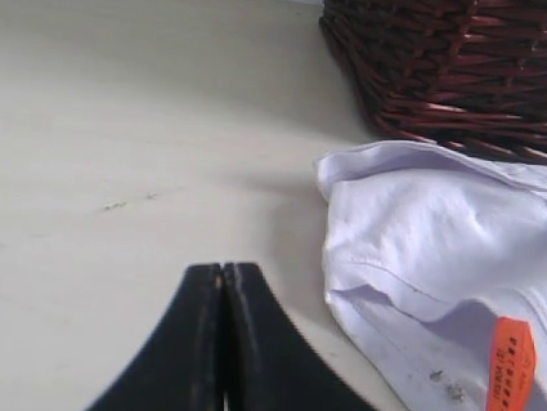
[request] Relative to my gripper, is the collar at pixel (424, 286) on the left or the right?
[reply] right
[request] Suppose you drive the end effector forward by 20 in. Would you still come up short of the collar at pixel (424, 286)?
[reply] no
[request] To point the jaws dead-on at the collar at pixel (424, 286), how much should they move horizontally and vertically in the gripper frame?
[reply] 4.7 in right, then 5.3 in down
